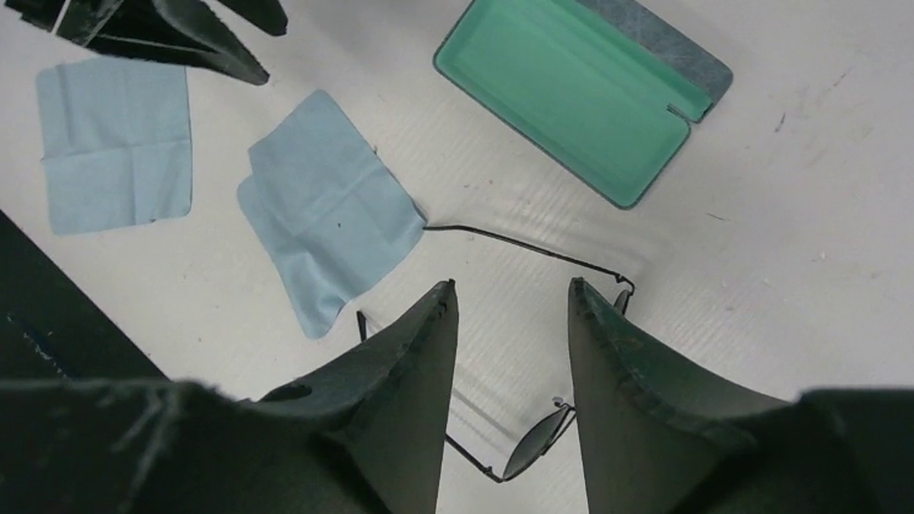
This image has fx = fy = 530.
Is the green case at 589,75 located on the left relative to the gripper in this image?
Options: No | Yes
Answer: No
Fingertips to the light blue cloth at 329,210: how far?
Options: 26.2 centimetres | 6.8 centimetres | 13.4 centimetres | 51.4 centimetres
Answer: 26.2 centimetres
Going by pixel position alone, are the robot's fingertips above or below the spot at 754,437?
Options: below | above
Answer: above
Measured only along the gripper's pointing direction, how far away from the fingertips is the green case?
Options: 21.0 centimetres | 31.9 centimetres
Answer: 21.0 centimetres
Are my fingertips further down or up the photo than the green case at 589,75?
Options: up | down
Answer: down
